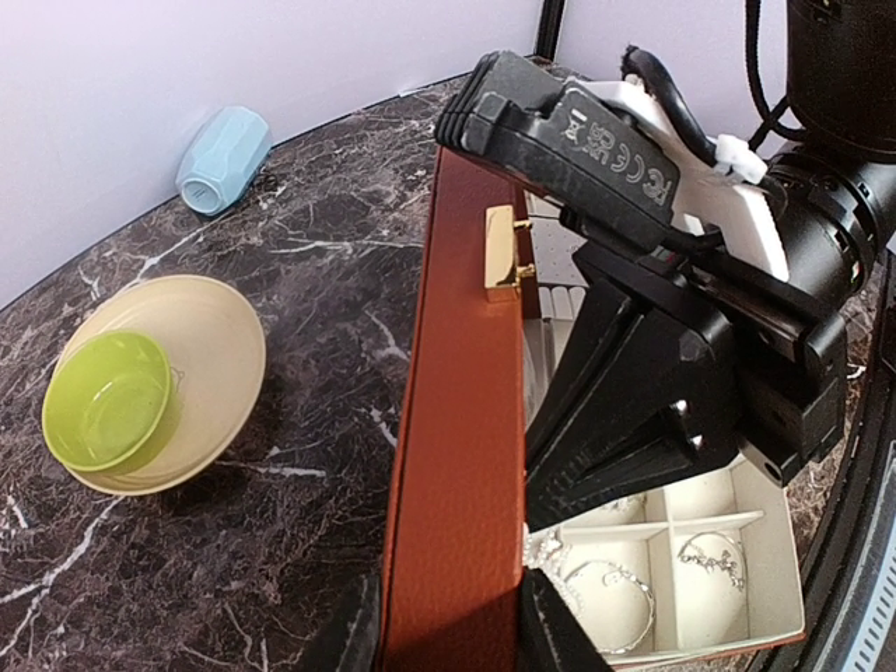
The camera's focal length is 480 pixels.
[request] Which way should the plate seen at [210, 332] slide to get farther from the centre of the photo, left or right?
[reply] left
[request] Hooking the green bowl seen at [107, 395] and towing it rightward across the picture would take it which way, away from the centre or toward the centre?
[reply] toward the centre
